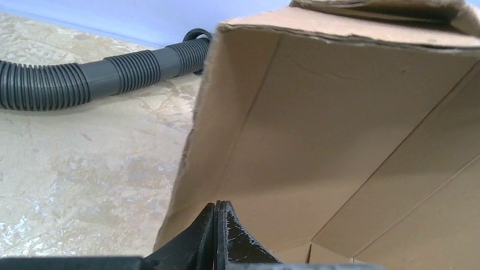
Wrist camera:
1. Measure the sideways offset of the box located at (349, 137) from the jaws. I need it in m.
right 0.095 m
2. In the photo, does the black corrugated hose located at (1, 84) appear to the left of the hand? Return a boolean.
true
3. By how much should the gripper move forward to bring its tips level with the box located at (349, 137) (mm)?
73 mm
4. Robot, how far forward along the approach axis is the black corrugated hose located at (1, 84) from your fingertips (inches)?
6.0 in
